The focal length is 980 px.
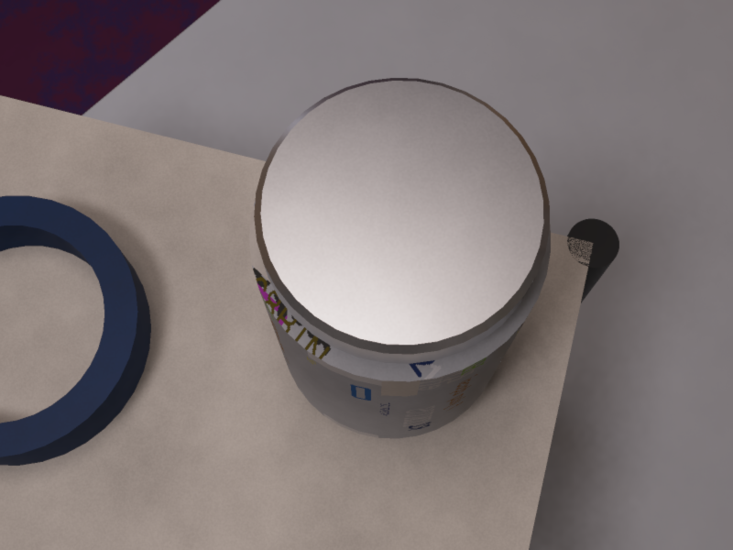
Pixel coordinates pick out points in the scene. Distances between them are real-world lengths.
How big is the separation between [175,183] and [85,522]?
0.138 meters

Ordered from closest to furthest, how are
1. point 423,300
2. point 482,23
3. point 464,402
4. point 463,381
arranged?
point 423,300
point 463,381
point 464,402
point 482,23

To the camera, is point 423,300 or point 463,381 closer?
point 423,300

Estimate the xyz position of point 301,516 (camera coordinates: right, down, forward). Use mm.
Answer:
(-24, 90, 366)

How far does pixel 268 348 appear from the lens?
0.386 m

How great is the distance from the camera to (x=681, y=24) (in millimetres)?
743

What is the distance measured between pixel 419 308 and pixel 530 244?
0.112 feet

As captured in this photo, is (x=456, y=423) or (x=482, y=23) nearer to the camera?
(x=456, y=423)

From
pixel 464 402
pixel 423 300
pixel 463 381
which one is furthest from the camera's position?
pixel 464 402

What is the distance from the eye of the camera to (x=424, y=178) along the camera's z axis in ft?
0.858

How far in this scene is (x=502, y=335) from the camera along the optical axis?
267 mm

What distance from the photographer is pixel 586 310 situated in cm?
67.6

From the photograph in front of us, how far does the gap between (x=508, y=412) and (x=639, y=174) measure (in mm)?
379

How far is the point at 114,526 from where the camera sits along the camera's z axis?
0.365m

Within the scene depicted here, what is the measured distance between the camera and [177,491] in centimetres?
36.9

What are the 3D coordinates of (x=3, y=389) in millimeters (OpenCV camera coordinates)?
(-141, 44, 381)

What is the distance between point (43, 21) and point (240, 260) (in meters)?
1.321

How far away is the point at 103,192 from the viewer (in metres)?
0.406

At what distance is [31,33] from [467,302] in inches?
58.11

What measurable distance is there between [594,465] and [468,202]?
0.429 meters

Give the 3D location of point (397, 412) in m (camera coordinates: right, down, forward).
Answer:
(0.010, 0.044, 0.314)

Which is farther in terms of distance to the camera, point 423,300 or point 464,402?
point 464,402

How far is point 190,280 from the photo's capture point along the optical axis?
39.4 centimetres
